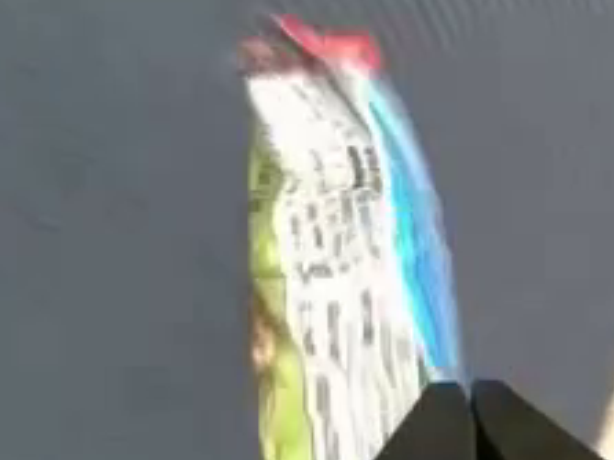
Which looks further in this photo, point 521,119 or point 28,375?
point 521,119

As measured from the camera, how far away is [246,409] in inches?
9.32

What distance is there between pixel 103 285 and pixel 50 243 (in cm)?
1.6

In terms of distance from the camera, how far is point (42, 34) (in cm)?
21.1

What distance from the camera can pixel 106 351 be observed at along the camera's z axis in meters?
0.224

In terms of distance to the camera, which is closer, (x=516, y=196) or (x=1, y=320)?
(x=1, y=320)

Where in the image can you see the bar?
[334, 274]

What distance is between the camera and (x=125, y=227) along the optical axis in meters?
0.222

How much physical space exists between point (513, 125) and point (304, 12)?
69 millimetres

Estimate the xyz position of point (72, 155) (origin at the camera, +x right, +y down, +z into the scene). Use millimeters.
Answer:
(-55, -17, 216)

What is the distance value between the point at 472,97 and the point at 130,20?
3.71 inches

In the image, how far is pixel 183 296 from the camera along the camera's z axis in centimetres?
22.8

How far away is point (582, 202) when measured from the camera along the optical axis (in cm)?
26.5

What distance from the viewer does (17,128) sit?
0.212m

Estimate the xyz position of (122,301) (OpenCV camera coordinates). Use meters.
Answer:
(-0.045, 0.018, 0.223)

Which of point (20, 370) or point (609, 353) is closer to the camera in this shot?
point (20, 370)

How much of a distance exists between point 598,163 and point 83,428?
0.540ft

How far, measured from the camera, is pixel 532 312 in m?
0.262
